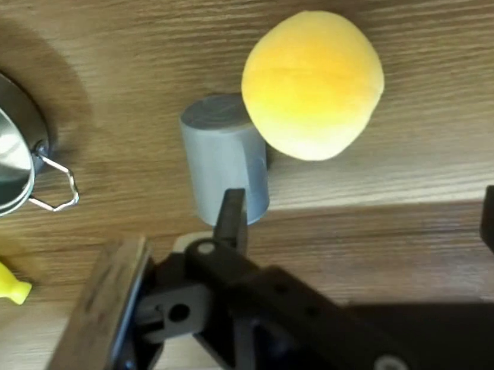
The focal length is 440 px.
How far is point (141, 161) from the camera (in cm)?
26.4
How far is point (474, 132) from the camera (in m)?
0.236
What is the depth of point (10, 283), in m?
0.316
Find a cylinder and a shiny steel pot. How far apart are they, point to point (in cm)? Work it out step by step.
Cylinder: pixel (222, 168), depth ~ 21.8 cm
Shiny steel pot: pixel (17, 104), depth ~ 23.4 cm
Offset across the image ~ 11.7 cm
Depth offset = 23.4 - 21.8 = 1.6 cm
Total distance = sqrt(offset across the image**2 + depth offset**2) = sqrt(11.7**2 + 1.6**2) = 11.8 cm
